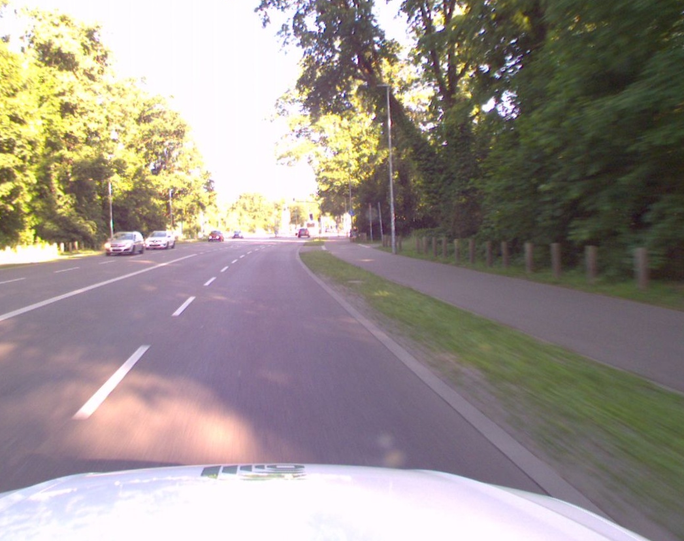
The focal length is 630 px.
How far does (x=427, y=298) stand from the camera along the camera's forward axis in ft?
43.0

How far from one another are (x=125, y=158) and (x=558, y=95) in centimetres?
5678

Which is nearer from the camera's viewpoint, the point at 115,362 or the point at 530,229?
the point at 115,362

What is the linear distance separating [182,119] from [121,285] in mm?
59215

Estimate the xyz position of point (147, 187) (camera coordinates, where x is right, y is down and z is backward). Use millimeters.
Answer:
(-22772, -9516, -70486)

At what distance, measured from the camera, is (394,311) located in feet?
37.1

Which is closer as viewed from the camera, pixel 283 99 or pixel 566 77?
pixel 566 77

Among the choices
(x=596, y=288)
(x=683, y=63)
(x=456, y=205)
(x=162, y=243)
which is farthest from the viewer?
(x=162, y=243)

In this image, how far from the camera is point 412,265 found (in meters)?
23.4

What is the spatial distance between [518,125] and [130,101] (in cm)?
5127

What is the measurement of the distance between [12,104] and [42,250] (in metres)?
18.3

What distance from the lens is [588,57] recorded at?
1271 cm

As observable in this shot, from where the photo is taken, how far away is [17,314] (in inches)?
418

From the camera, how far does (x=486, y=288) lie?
14.8m

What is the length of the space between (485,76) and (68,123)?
35679 mm

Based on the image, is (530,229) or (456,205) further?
(456,205)

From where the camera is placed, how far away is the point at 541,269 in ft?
59.3

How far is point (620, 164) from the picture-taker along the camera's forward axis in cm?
1666

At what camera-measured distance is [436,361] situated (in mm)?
7388

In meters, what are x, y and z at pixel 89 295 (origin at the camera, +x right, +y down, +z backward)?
(-5.89, 0.57, -14.05)

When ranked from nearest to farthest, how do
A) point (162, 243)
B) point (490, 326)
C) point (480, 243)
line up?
point (490, 326), point (480, 243), point (162, 243)

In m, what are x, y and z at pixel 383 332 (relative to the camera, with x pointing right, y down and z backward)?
(0.53, 0.85, -9.36)

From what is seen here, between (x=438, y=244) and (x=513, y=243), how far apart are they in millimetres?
8244
